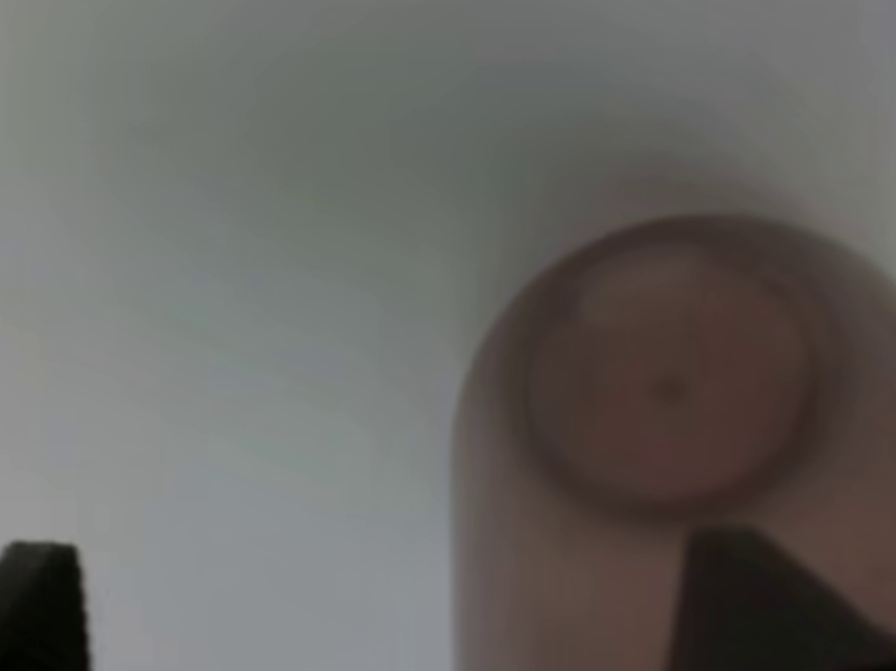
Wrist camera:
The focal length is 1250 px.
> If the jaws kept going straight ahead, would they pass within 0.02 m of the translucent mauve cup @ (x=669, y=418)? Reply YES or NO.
NO.
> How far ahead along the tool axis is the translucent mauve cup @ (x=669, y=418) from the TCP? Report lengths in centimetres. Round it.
6 cm in the pointing direction.
